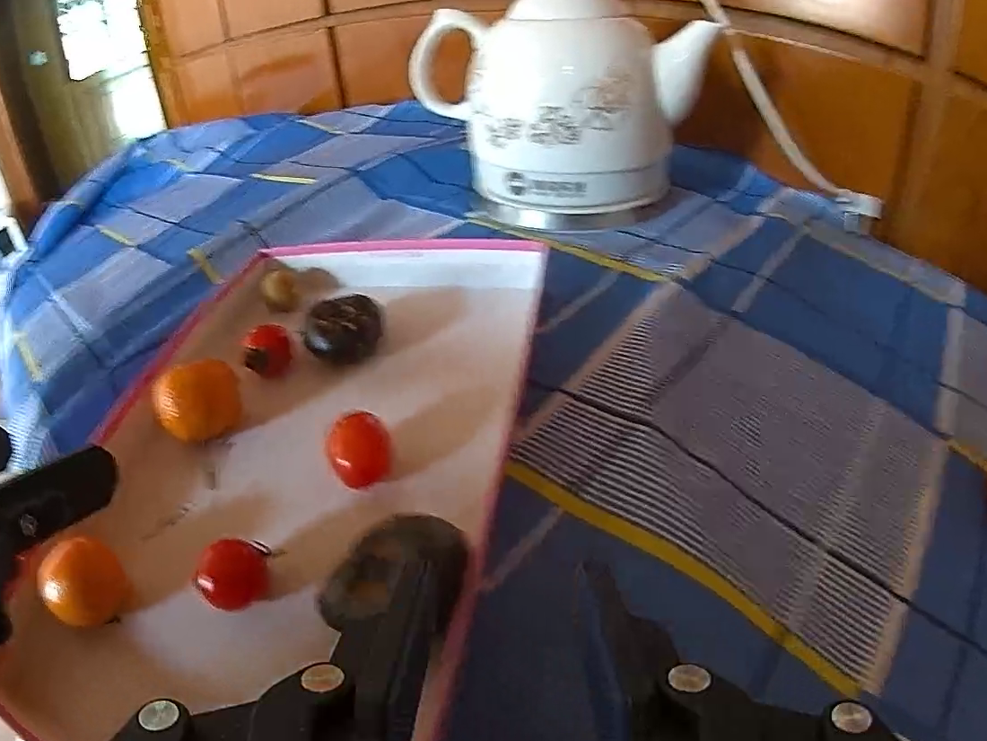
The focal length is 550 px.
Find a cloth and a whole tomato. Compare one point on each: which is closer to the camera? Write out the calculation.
Cloth: at (767, 412), depth ≈ 23.1 cm
Whole tomato: at (359, 445), depth ≈ 20.1 cm
Comparison: 20.1 < 23.1
Closer: whole tomato
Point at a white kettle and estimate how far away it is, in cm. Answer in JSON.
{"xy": [572, 104], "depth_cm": 30.1}
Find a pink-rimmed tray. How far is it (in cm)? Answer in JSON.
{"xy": [443, 380], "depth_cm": 25.6}
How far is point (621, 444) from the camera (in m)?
0.219
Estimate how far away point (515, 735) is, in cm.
14.4
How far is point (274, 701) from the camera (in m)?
0.069
